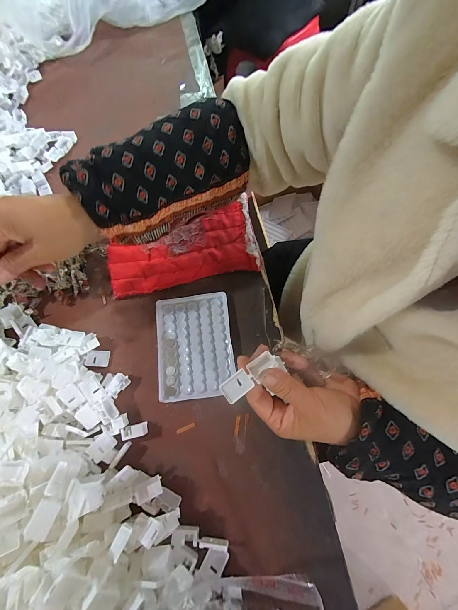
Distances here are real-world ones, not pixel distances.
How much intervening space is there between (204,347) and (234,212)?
21.3cm

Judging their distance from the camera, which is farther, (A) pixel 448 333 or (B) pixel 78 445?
(B) pixel 78 445

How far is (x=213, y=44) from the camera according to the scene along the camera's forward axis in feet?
3.46

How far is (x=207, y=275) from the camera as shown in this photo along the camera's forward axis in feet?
1.23

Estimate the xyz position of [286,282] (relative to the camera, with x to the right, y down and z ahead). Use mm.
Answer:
(107, -43, 498)

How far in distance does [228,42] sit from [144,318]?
1.28 meters

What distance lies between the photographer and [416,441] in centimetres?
23.2

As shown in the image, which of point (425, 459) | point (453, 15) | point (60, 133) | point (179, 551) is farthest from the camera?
point (60, 133)

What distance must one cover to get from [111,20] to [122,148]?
0.64m

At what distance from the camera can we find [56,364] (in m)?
0.30

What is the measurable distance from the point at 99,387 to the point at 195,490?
15.5 centimetres

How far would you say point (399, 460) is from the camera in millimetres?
228

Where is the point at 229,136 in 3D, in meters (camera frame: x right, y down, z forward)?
(0.001, -0.174, 0.276)

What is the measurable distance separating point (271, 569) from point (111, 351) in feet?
0.95

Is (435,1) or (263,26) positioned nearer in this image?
(435,1)

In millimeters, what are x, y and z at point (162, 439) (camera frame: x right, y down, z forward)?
(-77, 154, 307)

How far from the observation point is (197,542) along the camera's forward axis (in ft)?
0.85

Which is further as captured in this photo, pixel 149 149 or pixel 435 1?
pixel 149 149

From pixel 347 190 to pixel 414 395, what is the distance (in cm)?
18.0

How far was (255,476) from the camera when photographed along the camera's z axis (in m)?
0.28

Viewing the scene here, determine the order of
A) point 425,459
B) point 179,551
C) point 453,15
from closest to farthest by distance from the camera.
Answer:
point 453,15, point 425,459, point 179,551

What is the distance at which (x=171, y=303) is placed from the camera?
359 mm

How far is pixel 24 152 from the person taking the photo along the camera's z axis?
1.533ft
